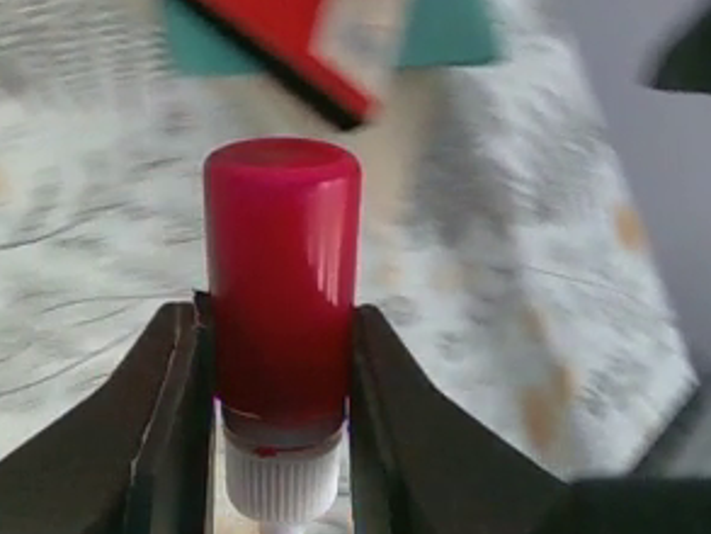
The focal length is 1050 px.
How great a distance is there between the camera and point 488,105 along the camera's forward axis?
2.085 feet

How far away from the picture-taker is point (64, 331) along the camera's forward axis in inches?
13.88

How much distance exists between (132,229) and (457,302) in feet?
0.71

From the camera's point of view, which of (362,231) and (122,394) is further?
(362,231)

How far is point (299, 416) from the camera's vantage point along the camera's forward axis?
14.0 centimetres

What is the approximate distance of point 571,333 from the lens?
25.39 inches

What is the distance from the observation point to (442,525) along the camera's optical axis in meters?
0.07

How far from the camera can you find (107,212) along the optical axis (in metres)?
0.38

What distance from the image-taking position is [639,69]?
815mm

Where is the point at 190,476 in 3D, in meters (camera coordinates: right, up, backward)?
(-0.020, -0.024, -0.123)

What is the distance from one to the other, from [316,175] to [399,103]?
1.419 feet

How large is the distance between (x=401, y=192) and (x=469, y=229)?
6.4 centimetres

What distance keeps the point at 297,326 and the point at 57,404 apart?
23.2 centimetres

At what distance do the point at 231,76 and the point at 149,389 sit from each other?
359 mm

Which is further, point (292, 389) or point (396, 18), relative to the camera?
point (396, 18)

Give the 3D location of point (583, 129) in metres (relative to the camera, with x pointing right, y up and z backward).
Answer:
(0.158, 0.097, -0.736)

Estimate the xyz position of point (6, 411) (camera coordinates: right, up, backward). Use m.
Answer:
(-0.111, -0.045, -0.328)

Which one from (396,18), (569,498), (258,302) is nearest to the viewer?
(569,498)

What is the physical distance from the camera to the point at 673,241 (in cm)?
84.6

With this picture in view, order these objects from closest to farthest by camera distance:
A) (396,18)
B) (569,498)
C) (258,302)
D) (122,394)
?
(569,498), (122,394), (258,302), (396,18)

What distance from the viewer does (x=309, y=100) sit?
481mm

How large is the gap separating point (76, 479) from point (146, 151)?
13.00 inches
